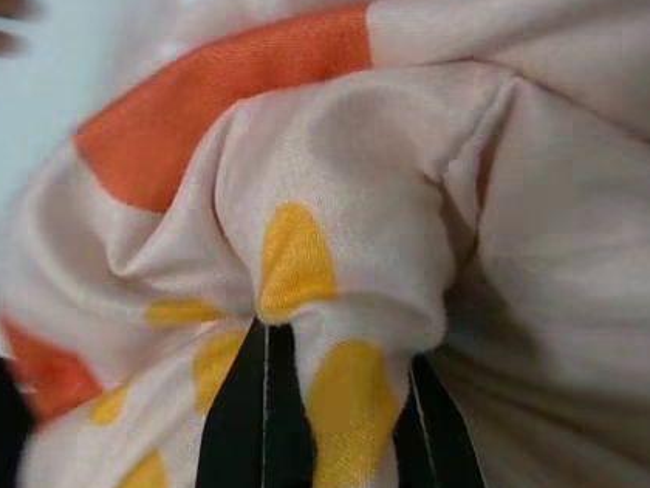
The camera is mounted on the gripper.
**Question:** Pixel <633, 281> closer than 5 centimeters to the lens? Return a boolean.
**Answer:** false

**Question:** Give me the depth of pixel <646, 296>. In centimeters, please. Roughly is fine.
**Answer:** It's about 8 centimeters away.

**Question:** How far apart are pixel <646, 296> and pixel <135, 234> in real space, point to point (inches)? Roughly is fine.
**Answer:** They're about 3 inches apart.

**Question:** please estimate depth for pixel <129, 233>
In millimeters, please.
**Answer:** Its depth is about 121 millimeters.

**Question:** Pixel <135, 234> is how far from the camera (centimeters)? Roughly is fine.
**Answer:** Approximately 12 centimeters.

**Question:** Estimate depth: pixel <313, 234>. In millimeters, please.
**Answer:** Close to 75 millimeters.

